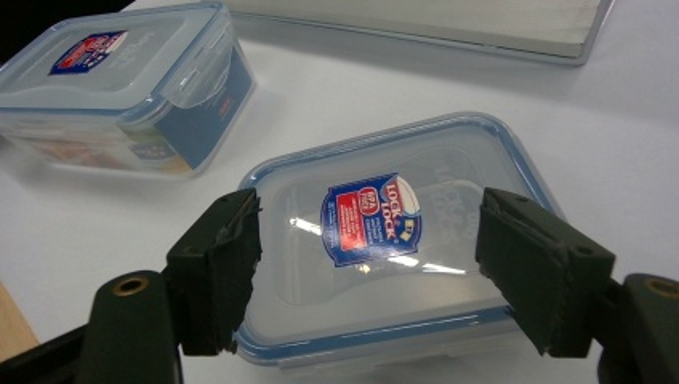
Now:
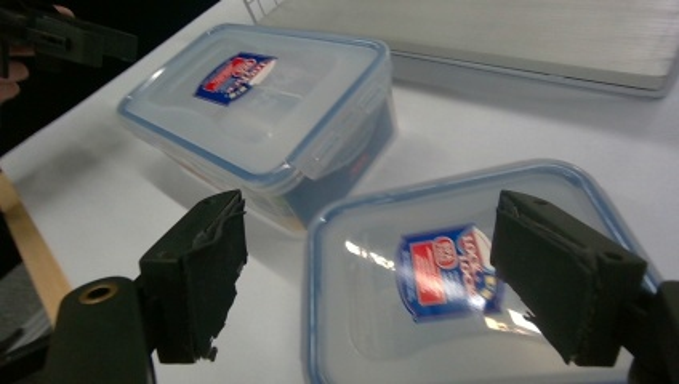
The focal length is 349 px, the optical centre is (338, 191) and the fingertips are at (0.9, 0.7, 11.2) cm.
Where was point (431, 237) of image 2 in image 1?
[357, 188]
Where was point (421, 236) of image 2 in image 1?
[348, 187]
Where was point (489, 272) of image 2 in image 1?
[408, 216]
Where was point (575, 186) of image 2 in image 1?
[493, 136]
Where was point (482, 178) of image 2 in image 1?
[409, 132]
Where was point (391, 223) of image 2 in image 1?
[320, 177]
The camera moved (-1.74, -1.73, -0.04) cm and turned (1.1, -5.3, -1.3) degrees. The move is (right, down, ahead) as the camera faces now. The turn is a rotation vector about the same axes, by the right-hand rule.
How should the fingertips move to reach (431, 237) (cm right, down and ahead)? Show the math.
Match in image 1: (357, 188)
Lens distortion: small
Corrected for the turn = (357, 188) rotated by (-1.1, 5.3, 1.3) degrees = (390, 196)
Disparity in x = 390 − 431 = -41 px
Pixels from centre = 390 − 338 = 52 px
Depth = (focal length × move right − pixels from centre × move ahead) ÷ disparity = (349 × (-1.74) − 52 × (-0.04)) ÷ (-41) = (-607.26 − (-2.08)) ÷ (-41) = -605.18 ÷ (-41) = 14.8 cm
Right of the camera = (x − centre x) × depth ÷ focal length = (431 − 338) × 14.8 ÷ 349 = 3.9 cm
Down from the camera = (y − centre y) × depth ÷ focal length = (237 − 191) × 14.8 ÷ 349 = 2.0 cm
From the fingertips = (right, down, depth) − fingertips = (3.9, 2.0, 14.8) − (0.9, 0.7, 11.2) = (3.0, 1.3, 3.6) cm
If I closed now, would that point be between the fingertips? no
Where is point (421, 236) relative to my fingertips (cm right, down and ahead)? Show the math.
Match in image 1: (348, 187)
Lens distortion: small
Corrected for the turn = (348, 187) rotated by (-1.1, 5.3, 1.3) degrees = (380, 194)
Disparity in y = 194 − 236 = -42 px
Pixels from centre = 194 − 191 = 3 px
Depth = (focal length × move down − pixels from centre × move ahead) ÷ disparity = (349 × (-1.73) − 3 × (-0.04)) ÷ (-42) = (-603.77 − (-0.12)) ÷ (-42) = -603.65 ÷ (-42) = 14.4 cm
Right of the camera = (x − centre x) × depth ÷ focal length = (421 − 338) × 14.4 ÷ 349 = 3.4 cm
Down from the camera = (y − centre y) × depth ÷ focal length = (236 − 191) × 14.4 ÷ 349 = 1.9 cm
From the fingertips = (right, down, depth) − fingertips = (3.4, 1.9, 14.4) − (0.9, 0.7, 11.2) = (2.5, 1.2, 3.2) cm
If I closed now, would that point be between the fingertips? no
